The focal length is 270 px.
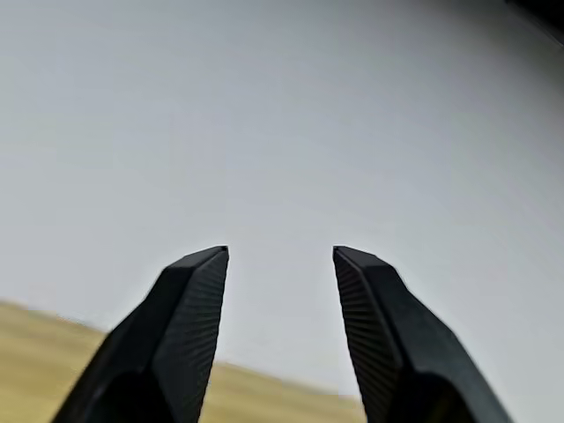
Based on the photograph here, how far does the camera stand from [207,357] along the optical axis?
77mm

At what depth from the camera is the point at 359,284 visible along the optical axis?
0.069 metres

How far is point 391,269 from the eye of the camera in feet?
0.235

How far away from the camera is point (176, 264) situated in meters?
0.075

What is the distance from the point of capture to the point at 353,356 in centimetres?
7.5

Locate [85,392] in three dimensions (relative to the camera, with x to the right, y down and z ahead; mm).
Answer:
(-35, 29, 47)

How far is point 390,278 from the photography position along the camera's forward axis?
0.068 metres

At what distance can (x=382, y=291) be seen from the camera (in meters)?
0.065

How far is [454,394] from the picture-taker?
0.048 metres

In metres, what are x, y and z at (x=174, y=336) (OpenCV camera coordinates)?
(-0.024, 0.024, 0.059)

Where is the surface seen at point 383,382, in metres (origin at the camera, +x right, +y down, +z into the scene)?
(0.023, 0.035, 0.060)

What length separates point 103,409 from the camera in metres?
0.047
